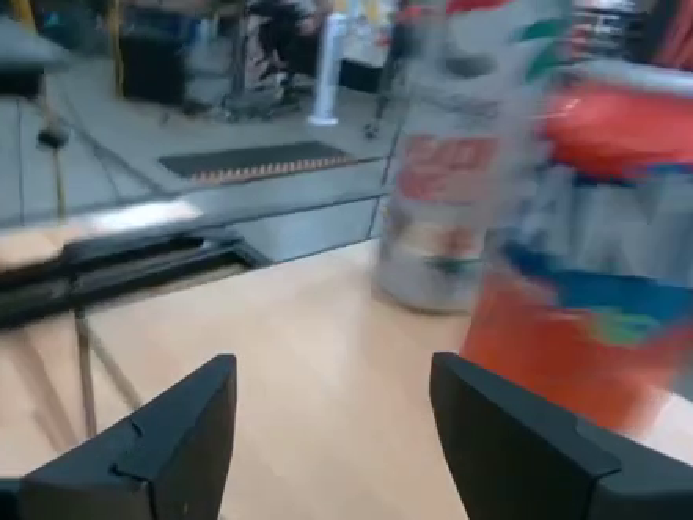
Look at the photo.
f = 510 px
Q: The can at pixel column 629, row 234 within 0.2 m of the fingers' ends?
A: yes
